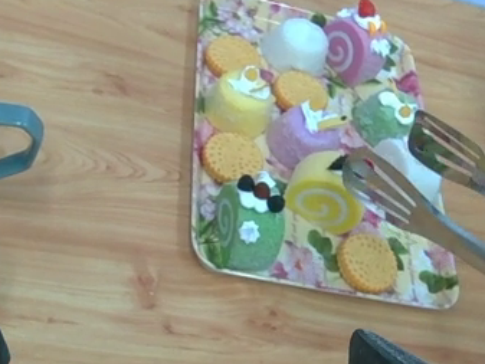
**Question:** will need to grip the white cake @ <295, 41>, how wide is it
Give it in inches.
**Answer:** I'd put it at 2.3 in.

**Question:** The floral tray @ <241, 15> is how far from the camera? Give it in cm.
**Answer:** 57.4 cm, roughly.

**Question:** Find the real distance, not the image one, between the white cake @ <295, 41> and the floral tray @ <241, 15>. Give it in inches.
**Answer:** Estimated: 2.7 in.

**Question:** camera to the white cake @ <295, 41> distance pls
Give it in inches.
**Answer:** That's 21.1 in.

